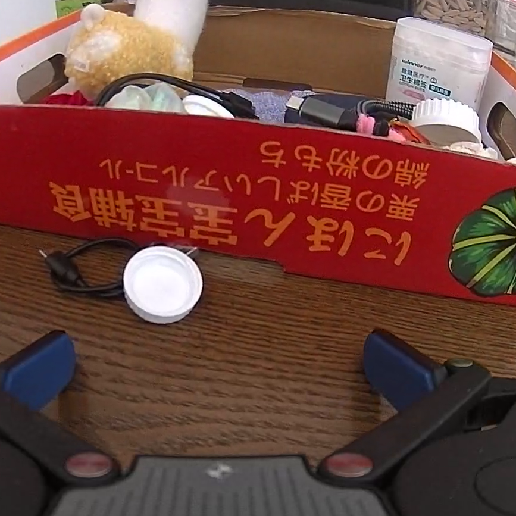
Operator: If a gradient fades the image to black at its top edge, which of the plush alpaca or the white lid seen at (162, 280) would be dimmed more?
Robot: the plush alpaca
Operator: Would cropping away the left half of the photo leave the plush alpaca in it?
Robot: no
Operator: After exchanging the two side halves of this picture, would the right half contain the plush alpaca?
Robot: yes
Operator: If the picture loses rows of pixels from its bottom, does the white lid outlast the plush alpaca?
Robot: no
